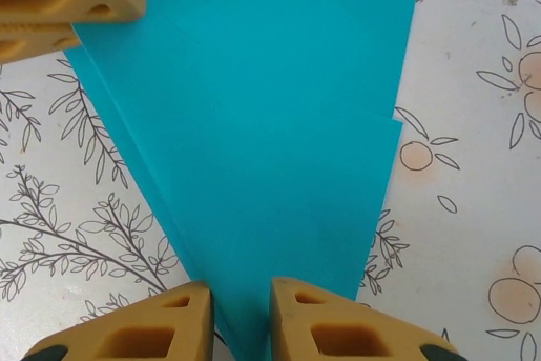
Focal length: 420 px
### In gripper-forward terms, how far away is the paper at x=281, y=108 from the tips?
About 3.3 cm, forward only.

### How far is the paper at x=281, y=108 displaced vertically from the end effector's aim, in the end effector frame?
3.4 cm up in the tool frame.

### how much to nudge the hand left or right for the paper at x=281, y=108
About 1.0 cm to the right, I think.

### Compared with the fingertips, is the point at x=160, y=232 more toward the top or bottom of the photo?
The point at x=160, y=232 is closer to the top edge than the fingertips.

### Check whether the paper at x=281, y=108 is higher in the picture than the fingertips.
Yes.

